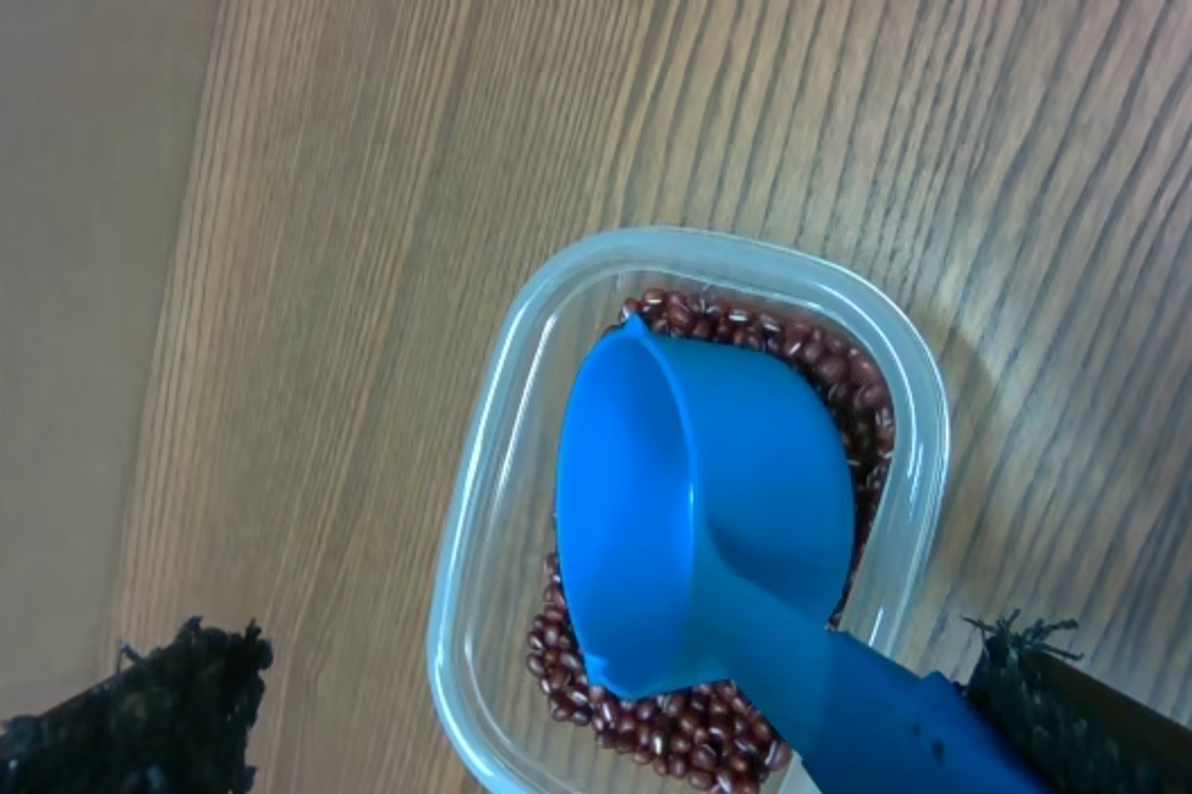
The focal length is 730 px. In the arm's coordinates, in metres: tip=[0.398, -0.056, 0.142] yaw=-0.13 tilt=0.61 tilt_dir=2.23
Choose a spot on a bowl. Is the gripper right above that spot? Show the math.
Bowl: pixel (531, 756)
Spot straight below the gripper: (833, 511)
Gap right in the picture ~ -0.070 m
Gap up in the picture ~ -0.067 m
Picture right, in the arm's axes = (cos(yaw), sin(yaw)) = (cos(-0.13), sin(-0.13)) = (0.992, -0.130)
Picture up, in the arm's axes = (-sin(yaw), cos(yaw)) = (0.130, 0.992)
Move = gap right * picture right + gap up * picture up = -0.070 * (0.992, -0.130) + (-0.067) * (0.130, 0.992) = (-0.078, -0.057) m
Goal = tip + move = (0.398, -0.056) + (-0.078, -0.057) = (0.320, -0.113) m
Length of the move = sqrt((-0.078)**2 + (-0.057)**2) = 0.097 m
Lined up (within 0.02 m)? 0.097 >= 0.02, so no
